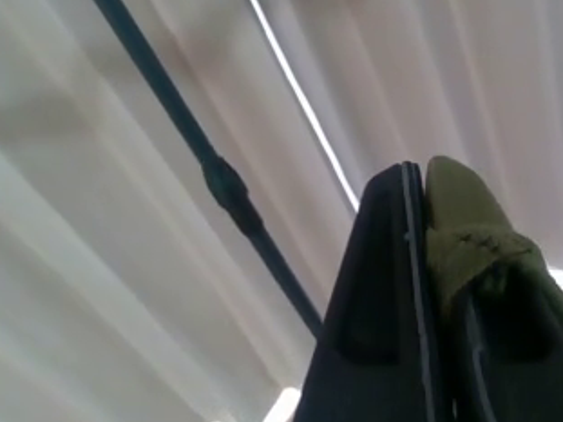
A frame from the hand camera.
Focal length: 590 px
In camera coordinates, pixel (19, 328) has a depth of one hundred six centimetres.
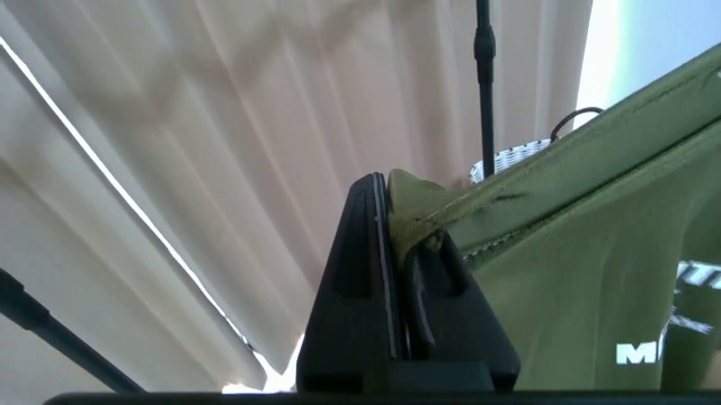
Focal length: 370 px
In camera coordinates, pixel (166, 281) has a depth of seventy-six centimetres.
